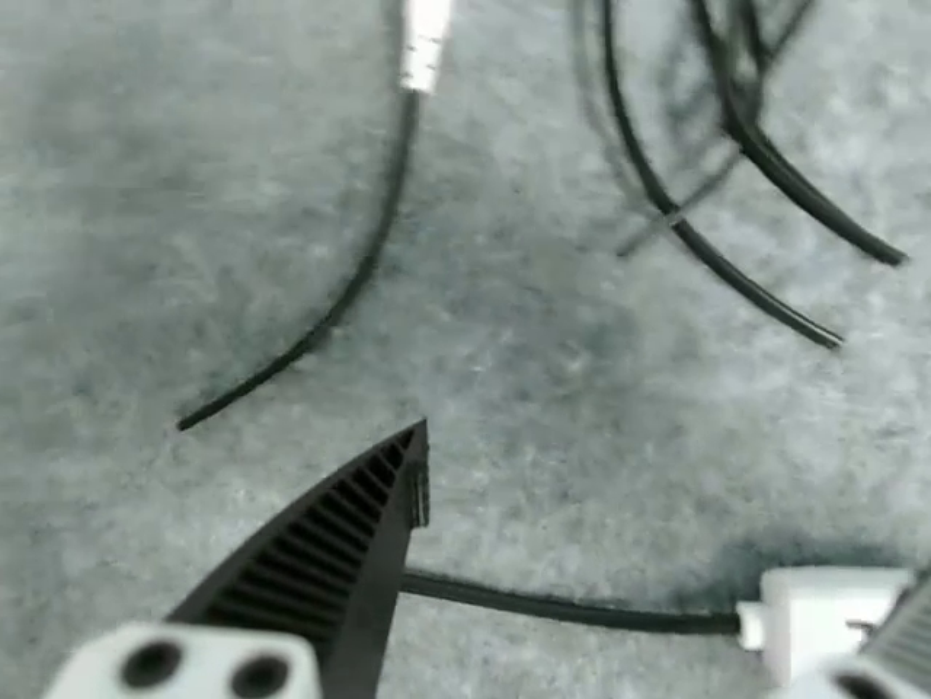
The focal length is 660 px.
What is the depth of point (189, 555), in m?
0.20
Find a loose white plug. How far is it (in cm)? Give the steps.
Pixel: (424, 37)
Edges: (402, 41), (443, 47)
Apparent size = sqrt((443 - 402)^2 + (47 - 41)^2) = 41 px
Actual size ≈ 1.2 cm
Depth = focal length * actual size / apparent size = 660 * 1.2 / 41 = 19.3 cm
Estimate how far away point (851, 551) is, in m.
0.18
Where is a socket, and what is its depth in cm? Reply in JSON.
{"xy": [821, 618], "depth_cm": 16.6}
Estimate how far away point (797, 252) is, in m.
0.18
